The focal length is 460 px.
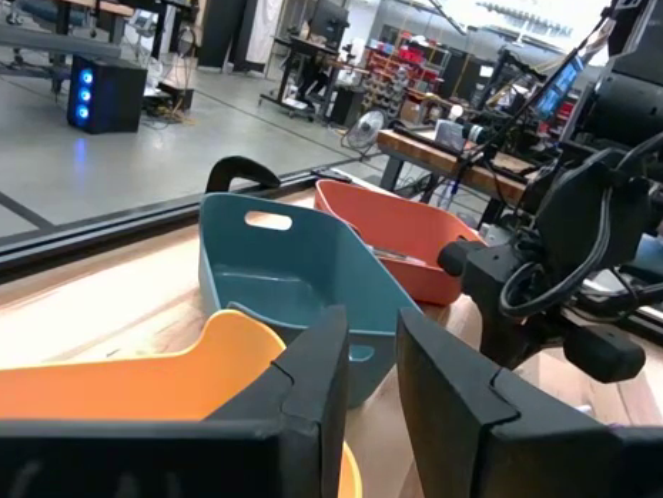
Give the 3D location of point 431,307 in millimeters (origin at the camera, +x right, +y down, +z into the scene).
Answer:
(114, 67, 526)

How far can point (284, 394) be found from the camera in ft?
0.212

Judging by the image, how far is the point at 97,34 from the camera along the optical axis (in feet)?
12.115

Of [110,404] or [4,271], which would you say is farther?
[4,271]

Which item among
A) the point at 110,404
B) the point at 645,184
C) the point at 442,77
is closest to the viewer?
the point at 110,404

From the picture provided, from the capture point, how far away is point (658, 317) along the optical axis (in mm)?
750

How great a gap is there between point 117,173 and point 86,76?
980 millimetres

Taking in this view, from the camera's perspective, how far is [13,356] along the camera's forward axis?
289 millimetres

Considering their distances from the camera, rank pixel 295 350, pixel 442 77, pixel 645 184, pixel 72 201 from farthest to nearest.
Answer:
pixel 442 77
pixel 72 201
pixel 645 184
pixel 295 350

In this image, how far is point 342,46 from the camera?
15.750 ft

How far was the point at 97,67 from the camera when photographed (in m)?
3.331

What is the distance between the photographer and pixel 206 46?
493.3cm

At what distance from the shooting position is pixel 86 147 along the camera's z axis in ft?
10.415

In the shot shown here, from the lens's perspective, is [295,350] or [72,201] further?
[72,201]

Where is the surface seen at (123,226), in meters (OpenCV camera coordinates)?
(-0.200, -0.022, 0.447)

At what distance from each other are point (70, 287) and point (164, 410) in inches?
6.15

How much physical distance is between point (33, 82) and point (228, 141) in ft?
5.619

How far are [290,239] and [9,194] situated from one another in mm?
2423

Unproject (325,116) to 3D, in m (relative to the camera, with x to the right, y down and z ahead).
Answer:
(-0.059, -1.419, 4.953)

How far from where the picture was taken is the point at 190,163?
3471 mm

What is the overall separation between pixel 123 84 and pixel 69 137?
60.8 cm

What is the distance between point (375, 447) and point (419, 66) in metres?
4.416

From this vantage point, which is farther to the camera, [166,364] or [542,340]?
[542,340]
